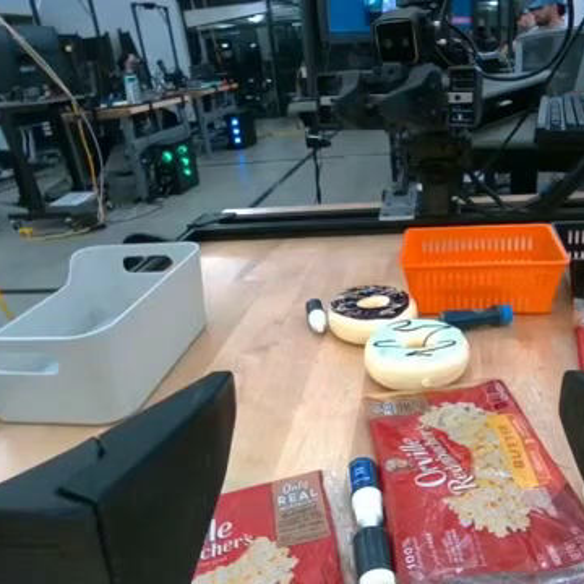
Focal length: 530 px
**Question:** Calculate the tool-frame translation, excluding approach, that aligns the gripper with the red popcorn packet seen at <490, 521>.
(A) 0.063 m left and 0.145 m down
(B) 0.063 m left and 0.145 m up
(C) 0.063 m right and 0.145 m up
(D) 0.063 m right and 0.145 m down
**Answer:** D

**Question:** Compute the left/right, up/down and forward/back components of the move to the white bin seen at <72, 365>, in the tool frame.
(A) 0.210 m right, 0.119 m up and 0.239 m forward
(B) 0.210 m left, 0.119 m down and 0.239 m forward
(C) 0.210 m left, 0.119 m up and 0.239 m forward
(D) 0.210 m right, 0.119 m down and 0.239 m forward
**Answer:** B

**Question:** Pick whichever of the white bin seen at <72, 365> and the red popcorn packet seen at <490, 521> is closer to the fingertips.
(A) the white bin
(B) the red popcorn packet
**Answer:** B

